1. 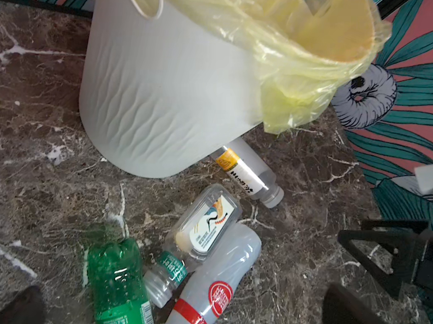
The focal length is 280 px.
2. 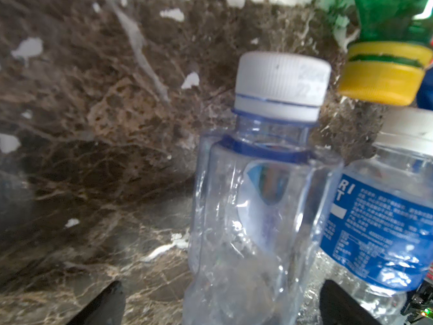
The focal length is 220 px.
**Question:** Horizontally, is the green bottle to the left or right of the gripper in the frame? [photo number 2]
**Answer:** right

